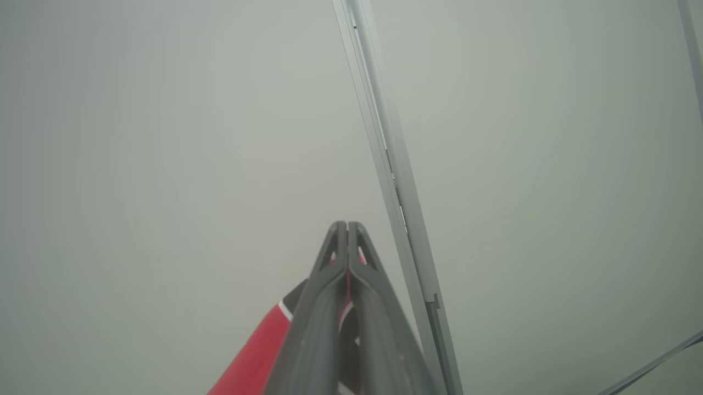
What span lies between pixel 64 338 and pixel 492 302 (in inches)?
32.32

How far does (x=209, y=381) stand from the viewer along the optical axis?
1.511ft

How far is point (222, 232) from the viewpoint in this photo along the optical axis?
472 mm

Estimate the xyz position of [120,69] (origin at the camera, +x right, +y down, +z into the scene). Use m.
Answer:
(-0.380, -0.228, 0.423)

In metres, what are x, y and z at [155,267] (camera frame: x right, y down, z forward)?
(-0.331, 0.101, 0.446)

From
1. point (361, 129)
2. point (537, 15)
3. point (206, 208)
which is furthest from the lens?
point (537, 15)

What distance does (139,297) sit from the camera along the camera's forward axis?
440 mm

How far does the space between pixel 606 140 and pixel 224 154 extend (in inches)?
36.13

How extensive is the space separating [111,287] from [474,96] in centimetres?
78.9

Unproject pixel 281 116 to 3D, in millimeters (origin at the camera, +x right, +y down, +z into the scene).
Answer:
(-128, -170, 492)

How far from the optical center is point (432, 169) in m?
0.576

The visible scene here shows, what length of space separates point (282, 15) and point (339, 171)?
0.303 m

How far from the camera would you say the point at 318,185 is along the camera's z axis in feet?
1.683

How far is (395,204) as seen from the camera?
0.559 m

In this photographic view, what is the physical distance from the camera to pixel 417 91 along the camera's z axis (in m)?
0.560

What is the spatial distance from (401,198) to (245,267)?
33.2 cm

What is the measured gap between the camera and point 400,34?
0.544 m

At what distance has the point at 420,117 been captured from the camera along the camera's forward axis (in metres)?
0.565

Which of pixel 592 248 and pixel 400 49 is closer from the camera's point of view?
pixel 400 49

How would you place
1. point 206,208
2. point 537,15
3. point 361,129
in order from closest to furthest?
point 206,208
point 361,129
point 537,15

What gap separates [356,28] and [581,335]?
35.74 inches

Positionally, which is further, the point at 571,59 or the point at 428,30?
the point at 571,59

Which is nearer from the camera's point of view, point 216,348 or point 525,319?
point 216,348
